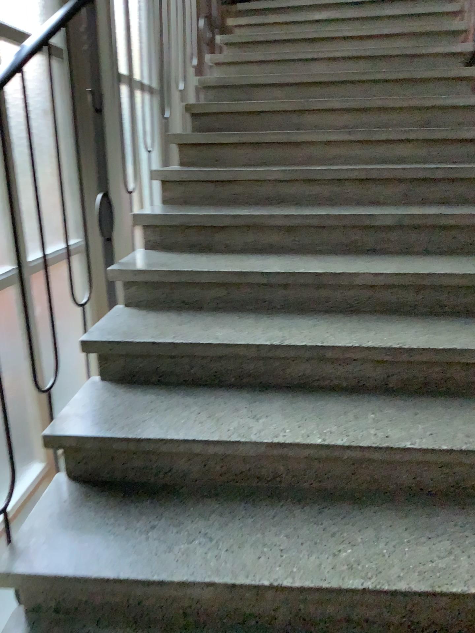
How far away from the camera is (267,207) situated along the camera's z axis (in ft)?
7.29

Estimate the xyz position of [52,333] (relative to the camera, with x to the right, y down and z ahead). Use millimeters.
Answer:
(-584, 77, 1661)

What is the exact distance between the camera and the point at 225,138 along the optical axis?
2.78m

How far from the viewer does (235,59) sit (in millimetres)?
3512

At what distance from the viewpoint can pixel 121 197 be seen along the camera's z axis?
2.36 m

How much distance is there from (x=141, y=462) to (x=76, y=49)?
2004mm

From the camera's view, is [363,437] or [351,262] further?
[351,262]

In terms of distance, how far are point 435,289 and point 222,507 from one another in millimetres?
1059

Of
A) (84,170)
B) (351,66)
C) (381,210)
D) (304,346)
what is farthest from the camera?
(351,66)

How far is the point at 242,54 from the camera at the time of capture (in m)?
3.54

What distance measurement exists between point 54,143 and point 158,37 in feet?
2.71

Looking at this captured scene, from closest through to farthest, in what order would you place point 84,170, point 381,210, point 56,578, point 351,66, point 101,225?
1. point 56,578
2. point 381,210
3. point 101,225
4. point 84,170
5. point 351,66

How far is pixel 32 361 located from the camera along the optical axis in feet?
5.31

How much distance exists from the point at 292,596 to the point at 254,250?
1.31 m

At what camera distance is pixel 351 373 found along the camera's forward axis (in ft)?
5.35

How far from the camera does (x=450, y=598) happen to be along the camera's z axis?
1.14 m

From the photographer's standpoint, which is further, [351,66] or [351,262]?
[351,66]

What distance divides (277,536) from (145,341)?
0.71 m

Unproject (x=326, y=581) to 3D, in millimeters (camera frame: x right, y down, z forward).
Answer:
(195, 589, 1139)

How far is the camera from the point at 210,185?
240 centimetres

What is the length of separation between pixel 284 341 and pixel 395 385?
0.37 metres

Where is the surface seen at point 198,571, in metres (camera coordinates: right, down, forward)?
(-0.09, 0.58, 1.16)

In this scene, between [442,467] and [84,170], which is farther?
[84,170]
